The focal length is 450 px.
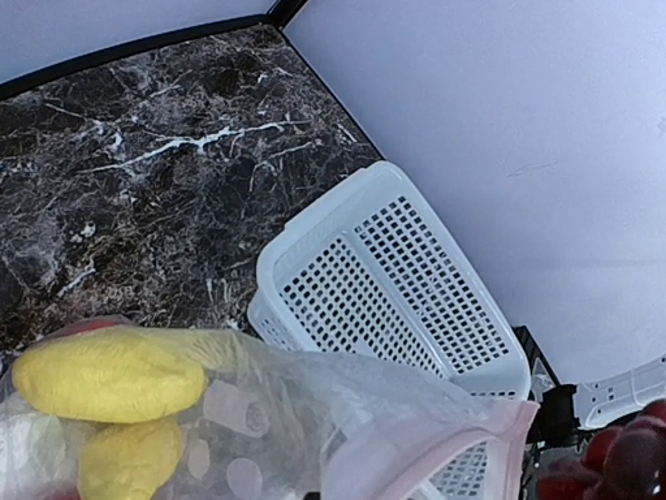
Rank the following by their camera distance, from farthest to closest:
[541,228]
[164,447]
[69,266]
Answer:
[541,228]
[69,266]
[164,447]

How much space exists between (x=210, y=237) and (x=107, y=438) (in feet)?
0.848

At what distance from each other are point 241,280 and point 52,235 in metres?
0.192

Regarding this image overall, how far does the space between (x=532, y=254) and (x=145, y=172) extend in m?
0.610

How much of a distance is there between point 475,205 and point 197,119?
0.467 m

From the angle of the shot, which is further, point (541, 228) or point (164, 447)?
point (541, 228)

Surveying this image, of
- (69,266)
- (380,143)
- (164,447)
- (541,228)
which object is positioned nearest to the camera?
(164,447)

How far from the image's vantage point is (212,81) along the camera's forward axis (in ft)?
1.738

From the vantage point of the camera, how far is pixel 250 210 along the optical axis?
19.28 inches

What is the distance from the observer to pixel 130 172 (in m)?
0.410

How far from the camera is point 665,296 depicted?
60.4cm

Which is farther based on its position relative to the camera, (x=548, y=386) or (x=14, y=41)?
(x=548, y=386)

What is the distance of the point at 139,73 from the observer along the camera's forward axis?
46.2 cm

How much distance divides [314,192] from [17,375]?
0.424 meters

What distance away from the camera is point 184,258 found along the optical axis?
41.4cm

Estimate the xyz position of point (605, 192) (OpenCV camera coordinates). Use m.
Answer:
(0.418, -0.093, 0.595)

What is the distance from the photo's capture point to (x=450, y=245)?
1.714ft

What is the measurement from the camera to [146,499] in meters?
0.203

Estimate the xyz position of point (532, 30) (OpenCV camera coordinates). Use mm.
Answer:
(285, -314, 543)

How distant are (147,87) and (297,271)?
0.275 meters

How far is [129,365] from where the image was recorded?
222 millimetres

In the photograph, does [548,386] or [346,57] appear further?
[548,386]

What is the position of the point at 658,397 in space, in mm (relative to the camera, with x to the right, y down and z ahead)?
(379, 164, 401)
